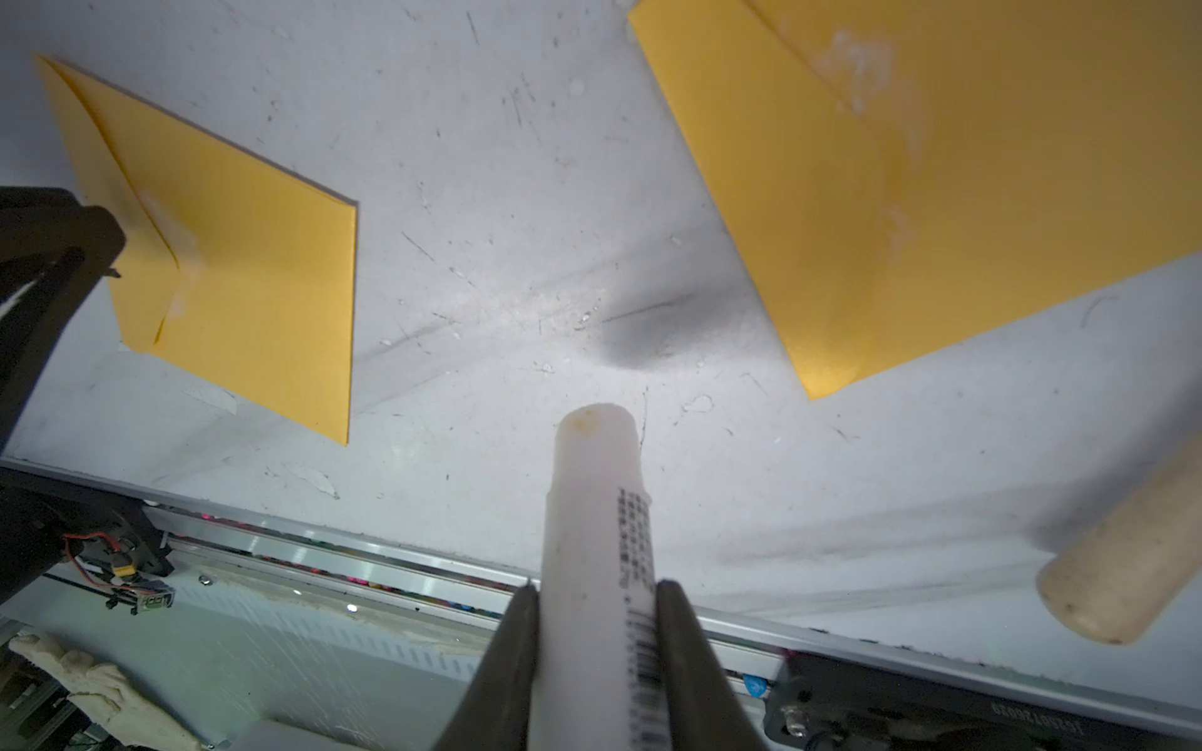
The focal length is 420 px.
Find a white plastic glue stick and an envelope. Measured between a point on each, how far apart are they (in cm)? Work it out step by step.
White plastic glue stick: pixel (598, 697), depth ~ 6.4 cm
Envelope: pixel (231, 290), depth ~ 16.5 cm
Offset in the image plane ~ 16.1 cm
Depth offset = 16.5 - 6.4 = 10.1 cm
Distance = sqrt(offset in the image plane**2 + depth offset**2) = sqrt(16.1**2 + 10.1**2) = 19.0 cm
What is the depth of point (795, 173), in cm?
10.5
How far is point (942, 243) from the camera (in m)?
0.105
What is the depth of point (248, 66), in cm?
12.2
